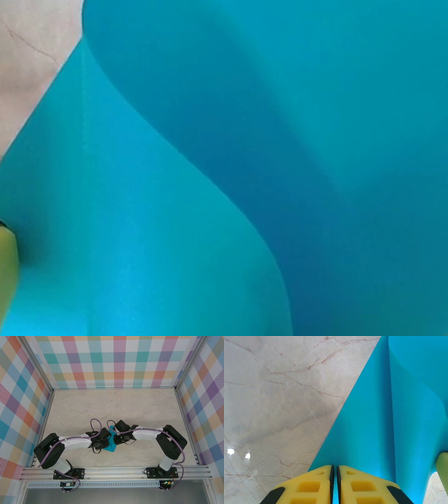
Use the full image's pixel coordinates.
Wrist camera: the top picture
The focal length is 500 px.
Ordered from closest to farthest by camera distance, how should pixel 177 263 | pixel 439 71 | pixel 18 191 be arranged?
pixel 439 71, pixel 177 263, pixel 18 191

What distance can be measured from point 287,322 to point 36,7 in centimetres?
9.1

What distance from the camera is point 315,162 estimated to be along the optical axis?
9.2cm

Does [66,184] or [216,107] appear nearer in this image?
[216,107]

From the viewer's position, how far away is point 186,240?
0.10 meters

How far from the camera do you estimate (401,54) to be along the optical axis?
8.4 cm

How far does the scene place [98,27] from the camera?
111 mm

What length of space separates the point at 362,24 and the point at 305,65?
0.48 inches

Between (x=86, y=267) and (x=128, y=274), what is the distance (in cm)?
1.6

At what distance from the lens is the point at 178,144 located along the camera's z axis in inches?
4.10

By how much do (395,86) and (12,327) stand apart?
11.6 centimetres

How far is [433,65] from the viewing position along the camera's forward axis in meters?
0.08

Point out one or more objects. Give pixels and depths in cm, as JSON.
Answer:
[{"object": "sheet", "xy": [443, 80], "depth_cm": 8.1}]

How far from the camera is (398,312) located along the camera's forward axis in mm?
88

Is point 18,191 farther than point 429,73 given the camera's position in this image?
Yes

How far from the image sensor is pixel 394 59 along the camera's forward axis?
0.08 metres

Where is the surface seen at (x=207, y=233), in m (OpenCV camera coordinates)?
(-0.003, 0.013, 0.101)

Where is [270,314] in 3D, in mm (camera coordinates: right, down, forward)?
(9, 29, 96)
